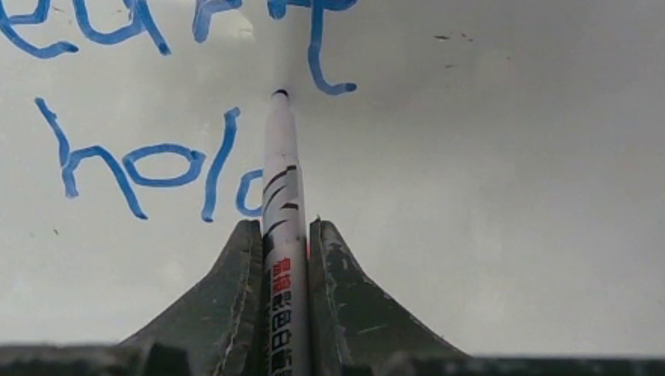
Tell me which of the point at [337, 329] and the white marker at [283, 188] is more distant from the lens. The white marker at [283, 188], by depth.
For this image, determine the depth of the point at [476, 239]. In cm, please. I'd estimate 22.9 cm.
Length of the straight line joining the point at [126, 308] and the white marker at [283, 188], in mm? Around 129 mm.
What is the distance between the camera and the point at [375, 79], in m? Its depth is about 0.185 m.
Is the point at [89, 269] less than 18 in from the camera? yes
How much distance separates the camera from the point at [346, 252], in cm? About 11.8 cm from the camera.
